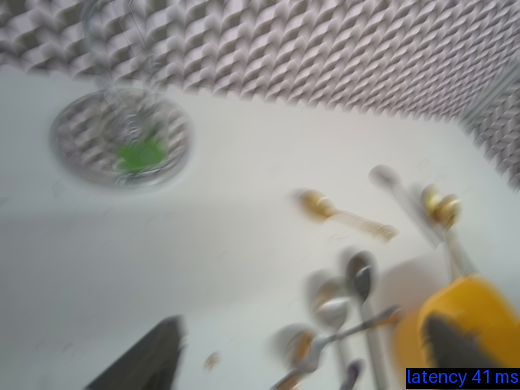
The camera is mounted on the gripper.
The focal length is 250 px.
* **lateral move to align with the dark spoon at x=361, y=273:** Right: 91 millimetres.
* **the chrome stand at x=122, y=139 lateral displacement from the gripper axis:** Left: 218 millimetres.
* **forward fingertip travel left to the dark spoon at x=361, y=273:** 183 millimetres.
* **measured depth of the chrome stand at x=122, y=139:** 329 millimetres.
